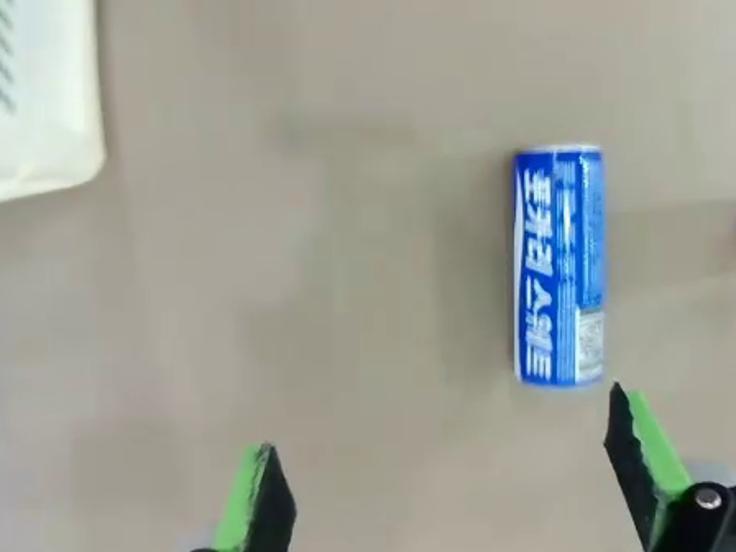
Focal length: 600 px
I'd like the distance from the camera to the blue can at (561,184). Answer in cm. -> Approximately 30.3 cm
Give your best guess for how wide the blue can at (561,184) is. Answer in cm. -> Approximately 5.0 cm
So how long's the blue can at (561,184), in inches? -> Approximately 5.1 in
